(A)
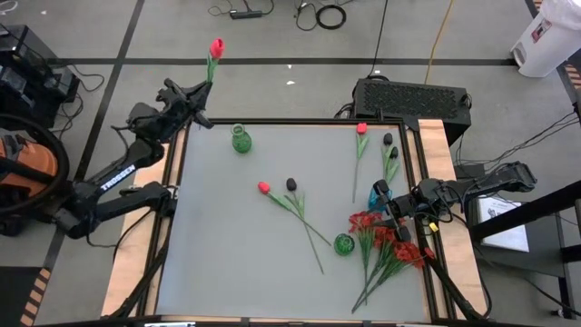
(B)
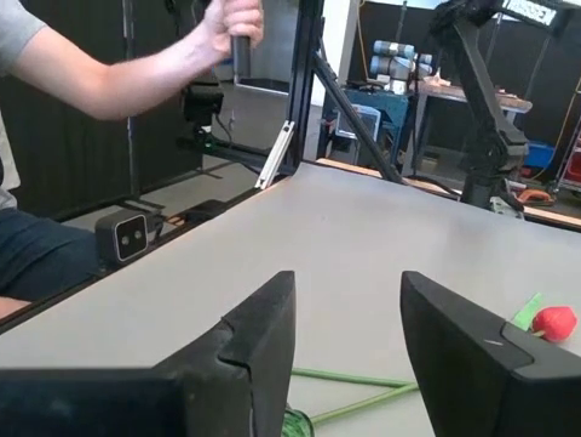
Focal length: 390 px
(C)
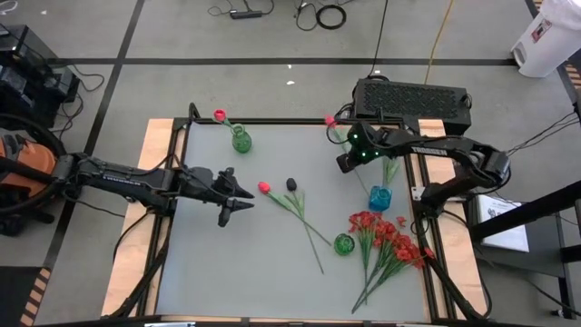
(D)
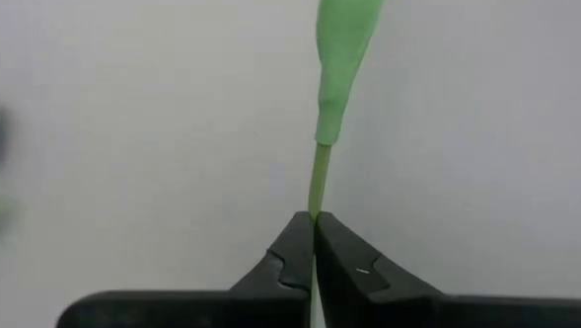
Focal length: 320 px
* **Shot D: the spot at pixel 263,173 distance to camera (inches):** 6.6
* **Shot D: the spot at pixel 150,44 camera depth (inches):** 7.3
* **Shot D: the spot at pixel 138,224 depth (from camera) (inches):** 7.0
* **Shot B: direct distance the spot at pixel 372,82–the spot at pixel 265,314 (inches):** 109.6
